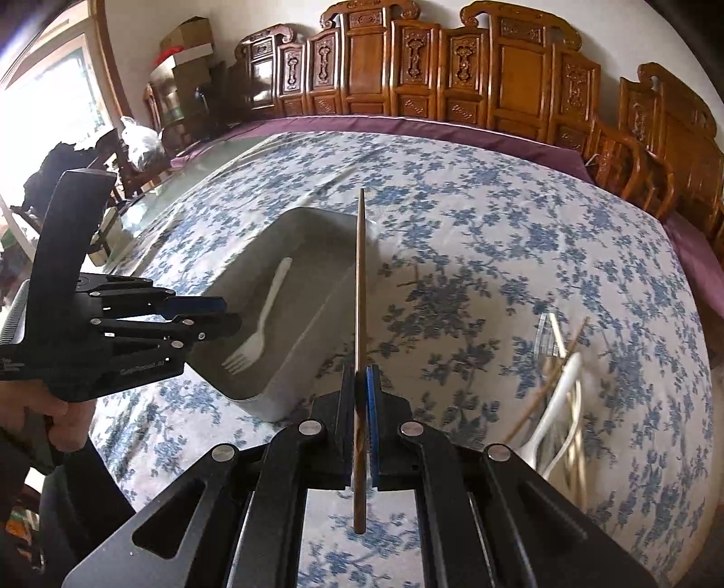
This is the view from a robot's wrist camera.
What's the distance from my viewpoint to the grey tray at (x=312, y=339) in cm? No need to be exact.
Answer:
About 20 centimetres
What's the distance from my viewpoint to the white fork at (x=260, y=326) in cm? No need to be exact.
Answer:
About 26 centimetres
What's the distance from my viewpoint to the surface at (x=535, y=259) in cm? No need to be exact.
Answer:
About 29 centimetres
